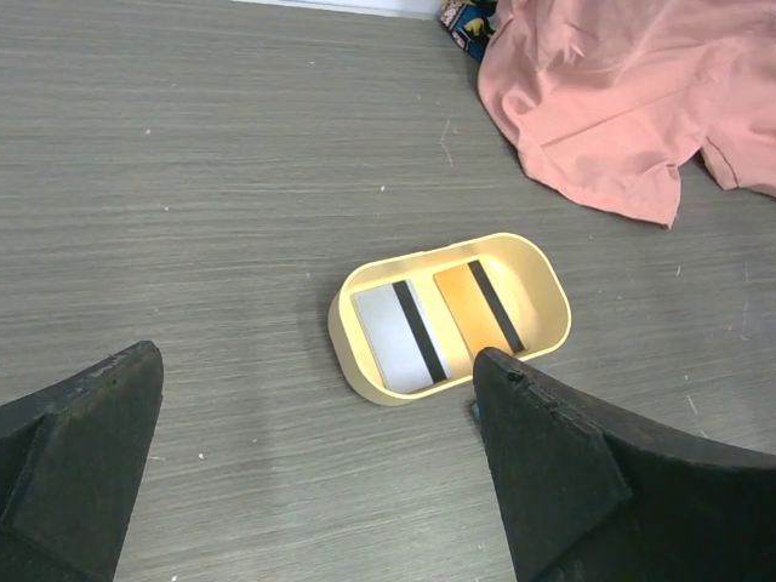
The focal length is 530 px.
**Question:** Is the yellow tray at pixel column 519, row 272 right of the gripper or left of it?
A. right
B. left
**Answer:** A

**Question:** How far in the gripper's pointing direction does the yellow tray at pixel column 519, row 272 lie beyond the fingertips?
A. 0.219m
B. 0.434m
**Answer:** A

